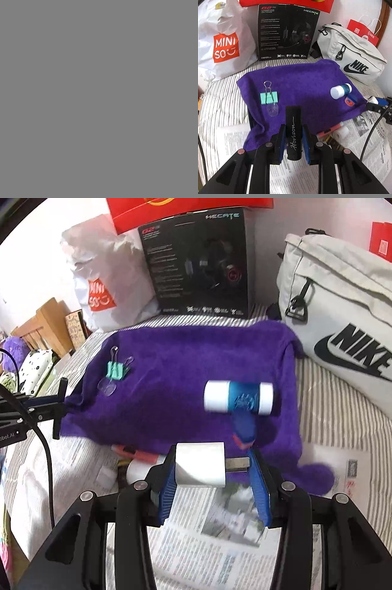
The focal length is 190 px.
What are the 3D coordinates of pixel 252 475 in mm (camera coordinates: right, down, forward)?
(32, 48, 97)

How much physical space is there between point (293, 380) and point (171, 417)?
15.8cm

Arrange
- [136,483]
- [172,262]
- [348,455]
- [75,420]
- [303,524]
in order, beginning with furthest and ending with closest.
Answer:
1. [172,262]
2. [75,420]
3. [348,455]
4. [136,483]
5. [303,524]

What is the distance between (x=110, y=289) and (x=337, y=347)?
41.5 cm

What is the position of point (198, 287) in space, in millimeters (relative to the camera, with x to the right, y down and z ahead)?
(0, -216, 334)

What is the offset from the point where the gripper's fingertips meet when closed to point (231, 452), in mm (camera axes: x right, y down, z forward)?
(23, 21, 63)

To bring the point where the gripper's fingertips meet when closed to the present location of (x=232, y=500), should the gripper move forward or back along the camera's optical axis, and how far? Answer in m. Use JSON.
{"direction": "forward", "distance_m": 0.037}

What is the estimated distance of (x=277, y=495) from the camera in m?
0.066

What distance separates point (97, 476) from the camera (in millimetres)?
193

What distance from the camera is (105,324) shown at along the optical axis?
0.409m

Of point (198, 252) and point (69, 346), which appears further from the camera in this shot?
point (69, 346)

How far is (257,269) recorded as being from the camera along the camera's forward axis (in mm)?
323

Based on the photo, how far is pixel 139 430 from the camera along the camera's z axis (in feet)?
0.764

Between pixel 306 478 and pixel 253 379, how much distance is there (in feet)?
0.498

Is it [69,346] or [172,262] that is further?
[69,346]

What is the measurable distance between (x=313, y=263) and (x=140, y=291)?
13.70 inches

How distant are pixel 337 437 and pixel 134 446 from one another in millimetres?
246

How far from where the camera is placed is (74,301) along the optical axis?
64.2 centimetres

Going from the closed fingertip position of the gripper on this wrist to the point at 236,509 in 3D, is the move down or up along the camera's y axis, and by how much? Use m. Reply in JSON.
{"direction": "down", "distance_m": 0.073}

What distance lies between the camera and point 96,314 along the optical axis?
1.235 feet

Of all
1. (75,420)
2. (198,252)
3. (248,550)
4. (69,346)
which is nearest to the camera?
(248,550)

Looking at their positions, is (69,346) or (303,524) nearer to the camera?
(303,524)

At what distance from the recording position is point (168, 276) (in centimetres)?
33.2

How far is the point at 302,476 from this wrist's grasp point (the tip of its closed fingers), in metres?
0.083

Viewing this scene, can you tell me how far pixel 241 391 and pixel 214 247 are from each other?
261mm

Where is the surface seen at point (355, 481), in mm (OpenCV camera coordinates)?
(172, 94, 127)

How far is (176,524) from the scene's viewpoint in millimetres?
157
